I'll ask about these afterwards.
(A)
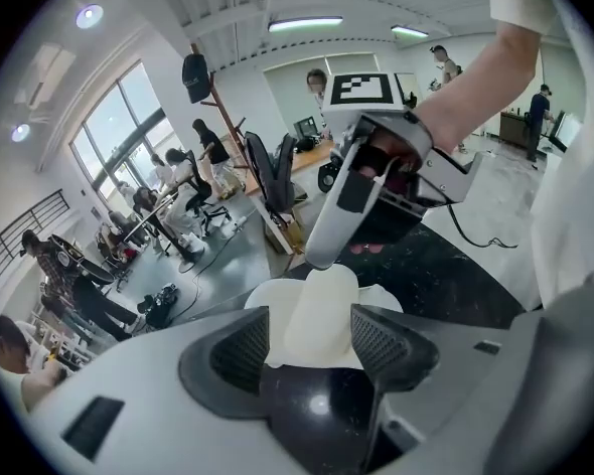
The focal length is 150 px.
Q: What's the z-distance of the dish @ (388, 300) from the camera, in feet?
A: 0.4
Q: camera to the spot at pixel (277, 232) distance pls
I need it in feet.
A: 4.3
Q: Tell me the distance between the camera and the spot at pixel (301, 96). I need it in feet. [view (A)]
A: 9.4
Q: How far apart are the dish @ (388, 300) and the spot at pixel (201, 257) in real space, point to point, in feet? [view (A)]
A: 6.3
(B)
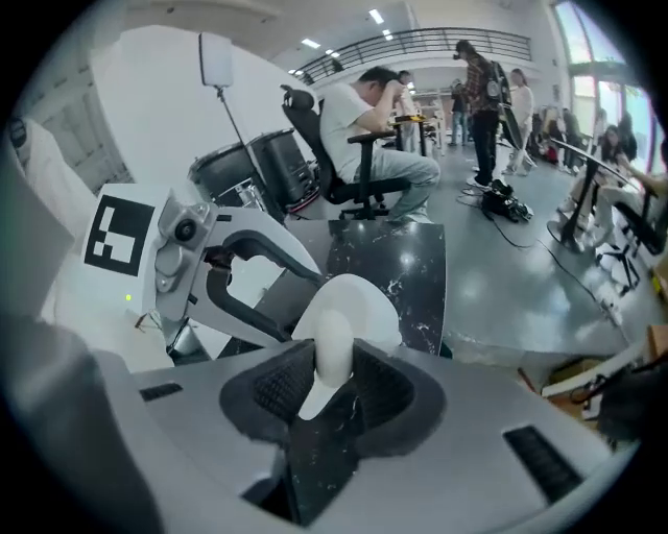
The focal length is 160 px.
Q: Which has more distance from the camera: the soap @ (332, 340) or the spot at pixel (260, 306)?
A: spot at pixel (260, 306)
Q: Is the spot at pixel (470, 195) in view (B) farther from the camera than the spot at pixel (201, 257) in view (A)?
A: No
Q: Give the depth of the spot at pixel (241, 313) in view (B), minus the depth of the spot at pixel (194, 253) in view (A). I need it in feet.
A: -5.3
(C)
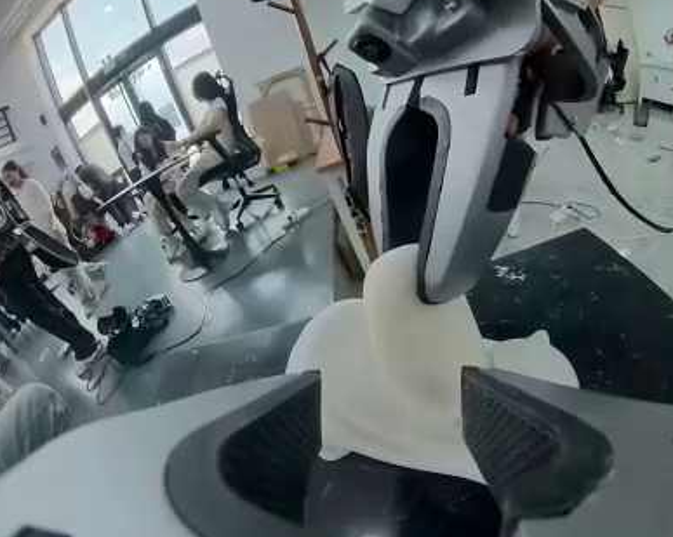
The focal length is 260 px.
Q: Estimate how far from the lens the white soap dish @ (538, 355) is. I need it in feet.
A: 0.4
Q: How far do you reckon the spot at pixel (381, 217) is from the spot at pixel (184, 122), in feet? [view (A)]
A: 13.8
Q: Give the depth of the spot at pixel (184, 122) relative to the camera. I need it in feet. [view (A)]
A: 7.9
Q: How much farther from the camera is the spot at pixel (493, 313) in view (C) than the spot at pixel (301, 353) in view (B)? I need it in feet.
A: 0.3
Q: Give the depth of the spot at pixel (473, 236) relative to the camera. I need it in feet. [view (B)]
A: 2.9
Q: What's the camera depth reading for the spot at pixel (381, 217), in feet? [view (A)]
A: 0.4
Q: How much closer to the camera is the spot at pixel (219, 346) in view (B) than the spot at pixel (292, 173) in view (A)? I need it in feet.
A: 2.7
